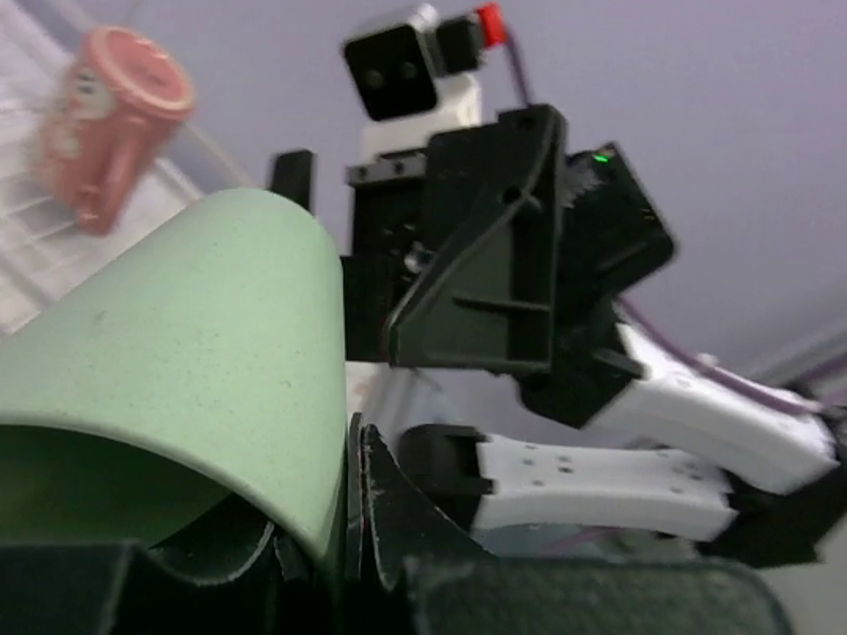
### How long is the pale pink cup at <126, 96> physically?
138 millimetres.

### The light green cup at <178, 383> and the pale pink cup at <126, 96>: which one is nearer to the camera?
The light green cup.

